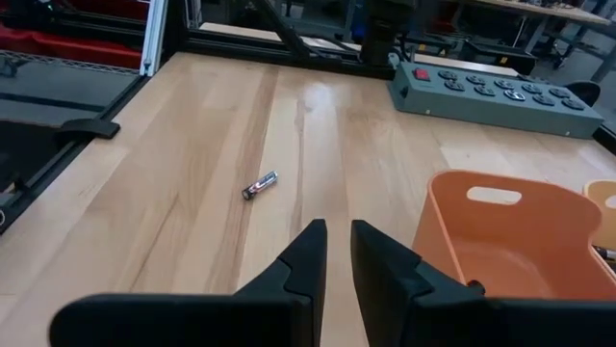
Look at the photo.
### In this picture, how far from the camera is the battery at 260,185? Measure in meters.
0.311 meters.

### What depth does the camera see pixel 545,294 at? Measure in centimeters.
25.7 centimeters.

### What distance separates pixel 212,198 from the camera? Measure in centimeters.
29.6 centimeters.

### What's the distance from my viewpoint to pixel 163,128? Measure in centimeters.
36.8 centimeters.

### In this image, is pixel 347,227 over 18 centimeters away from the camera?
Yes.

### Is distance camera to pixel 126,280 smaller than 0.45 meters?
Yes.

